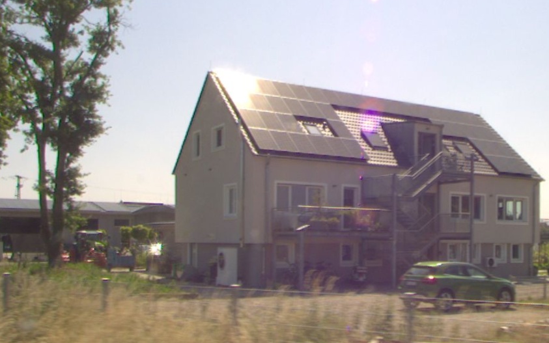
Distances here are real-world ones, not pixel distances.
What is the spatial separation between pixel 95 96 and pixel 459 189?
2063cm

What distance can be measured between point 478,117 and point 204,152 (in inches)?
774

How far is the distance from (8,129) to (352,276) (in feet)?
76.0

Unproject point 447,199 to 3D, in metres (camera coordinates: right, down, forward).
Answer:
(9.58, 1.47, 34.57)

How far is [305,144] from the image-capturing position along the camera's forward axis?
102 ft

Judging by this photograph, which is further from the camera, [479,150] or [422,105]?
[422,105]

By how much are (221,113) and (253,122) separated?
2.68 metres

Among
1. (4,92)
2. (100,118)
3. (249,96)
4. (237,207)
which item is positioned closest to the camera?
(237,207)

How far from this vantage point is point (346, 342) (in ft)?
24.8

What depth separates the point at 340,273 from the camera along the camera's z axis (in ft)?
103

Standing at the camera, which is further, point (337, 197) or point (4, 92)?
point (4, 92)

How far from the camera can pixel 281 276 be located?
29.9 meters

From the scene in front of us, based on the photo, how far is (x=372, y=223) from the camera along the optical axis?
29.2 m

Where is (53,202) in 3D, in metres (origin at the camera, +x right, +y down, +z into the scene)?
(-11.81, 1.65, 36.25)

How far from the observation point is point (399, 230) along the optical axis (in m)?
32.9

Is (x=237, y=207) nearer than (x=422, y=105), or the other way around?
(x=237, y=207)

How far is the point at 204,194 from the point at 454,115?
17481mm

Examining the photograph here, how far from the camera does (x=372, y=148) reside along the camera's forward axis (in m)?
33.7

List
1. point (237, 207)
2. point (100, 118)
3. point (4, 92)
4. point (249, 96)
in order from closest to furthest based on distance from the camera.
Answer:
1. point (237, 207)
2. point (249, 96)
3. point (100, 118)
4. point (4, 92)

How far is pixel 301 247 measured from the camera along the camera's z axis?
27.1 metres

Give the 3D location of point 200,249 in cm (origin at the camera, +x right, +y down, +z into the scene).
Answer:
(-402, 419, 3590)

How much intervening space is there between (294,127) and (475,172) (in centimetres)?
1108

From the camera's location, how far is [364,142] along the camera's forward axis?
3386 cm
